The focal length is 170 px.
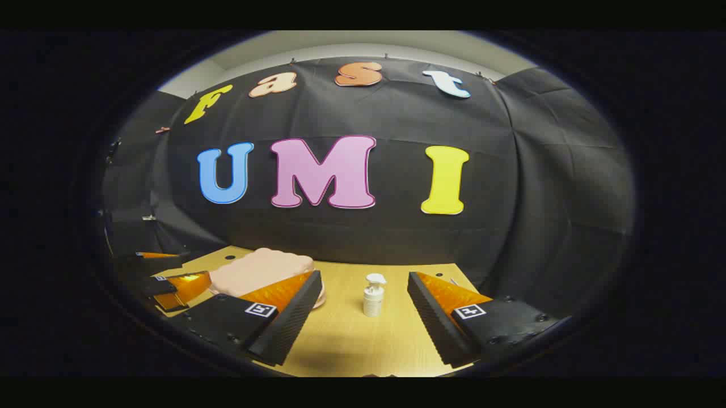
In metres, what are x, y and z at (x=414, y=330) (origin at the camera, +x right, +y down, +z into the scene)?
(0.123, 0.311, 0.308)

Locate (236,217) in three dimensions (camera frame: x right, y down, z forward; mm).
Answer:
(-579, 1, 613)

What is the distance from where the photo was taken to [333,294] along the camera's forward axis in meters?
0.48

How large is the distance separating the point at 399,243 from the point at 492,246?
0.47 meters

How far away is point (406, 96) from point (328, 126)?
32.8cm

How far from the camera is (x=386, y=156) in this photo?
1.683 ft

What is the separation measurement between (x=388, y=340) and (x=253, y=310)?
1.183ft

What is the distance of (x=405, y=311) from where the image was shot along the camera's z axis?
1.280 ft

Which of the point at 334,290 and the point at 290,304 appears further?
the point at 334,290

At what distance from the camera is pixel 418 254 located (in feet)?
2.05

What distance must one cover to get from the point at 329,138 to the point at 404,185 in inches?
12.05

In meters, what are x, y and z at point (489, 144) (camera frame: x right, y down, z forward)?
(0.517, -0.341, 0.481)

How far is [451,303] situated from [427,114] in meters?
0.65

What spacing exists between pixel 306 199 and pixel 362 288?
387 mm

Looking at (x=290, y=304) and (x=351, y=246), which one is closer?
(x=290, y=304)

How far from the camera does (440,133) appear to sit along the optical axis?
48.9 cm

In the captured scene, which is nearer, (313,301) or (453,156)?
(313,301)

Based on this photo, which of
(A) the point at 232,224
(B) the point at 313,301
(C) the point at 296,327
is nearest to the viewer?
(C) the point at 296,327

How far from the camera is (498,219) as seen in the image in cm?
56.6

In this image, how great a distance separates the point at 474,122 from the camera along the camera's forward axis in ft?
1.51

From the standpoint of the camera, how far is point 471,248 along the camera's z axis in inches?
24.00

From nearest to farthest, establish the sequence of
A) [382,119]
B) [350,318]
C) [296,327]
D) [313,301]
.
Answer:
[296,327]
[313,301]
[350,318]
[382,119]

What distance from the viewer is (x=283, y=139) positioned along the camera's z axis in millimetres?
515
